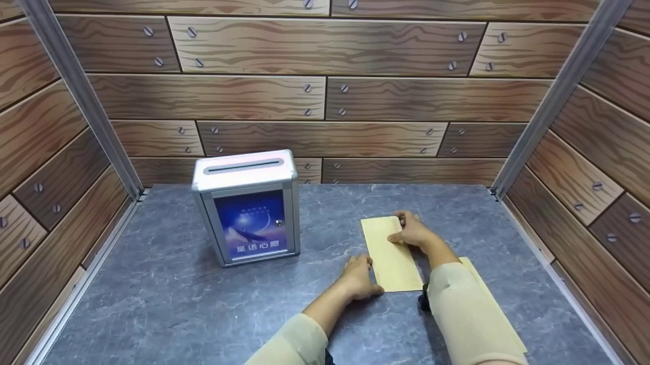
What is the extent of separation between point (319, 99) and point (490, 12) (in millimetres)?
421

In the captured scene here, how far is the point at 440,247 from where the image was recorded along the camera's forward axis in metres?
0.608

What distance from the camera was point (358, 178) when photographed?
2.953 feet

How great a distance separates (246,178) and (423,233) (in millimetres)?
429

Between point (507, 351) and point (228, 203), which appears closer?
point (507, 351)

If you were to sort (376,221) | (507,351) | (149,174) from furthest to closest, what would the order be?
(149,174) > (376,221) > (507,351)

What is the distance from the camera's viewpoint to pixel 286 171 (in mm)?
538

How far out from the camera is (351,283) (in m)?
0.546

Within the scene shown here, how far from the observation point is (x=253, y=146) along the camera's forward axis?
812 millimetres

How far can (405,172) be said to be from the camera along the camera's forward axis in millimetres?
893

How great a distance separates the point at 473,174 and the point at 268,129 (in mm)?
686

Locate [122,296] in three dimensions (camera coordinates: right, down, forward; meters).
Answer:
(-0.429, 0.269, 0.618)

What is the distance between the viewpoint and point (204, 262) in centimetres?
68.6

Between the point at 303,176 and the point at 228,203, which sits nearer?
the point at 228,203

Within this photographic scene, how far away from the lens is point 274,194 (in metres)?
0.556

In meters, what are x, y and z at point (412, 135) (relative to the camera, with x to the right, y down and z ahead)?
(0.285, -0.121, 0.804)

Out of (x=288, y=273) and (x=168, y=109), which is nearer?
(x=288, y=273)

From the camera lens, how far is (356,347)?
54.9 centimetres

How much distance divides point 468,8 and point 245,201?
24.72 inches

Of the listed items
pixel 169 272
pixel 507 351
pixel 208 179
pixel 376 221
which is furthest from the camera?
pixel 376 221

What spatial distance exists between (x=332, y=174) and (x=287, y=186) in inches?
14.45

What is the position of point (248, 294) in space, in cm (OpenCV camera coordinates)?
(-15.0, 26.8, 62.6)

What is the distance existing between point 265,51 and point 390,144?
43.3cm
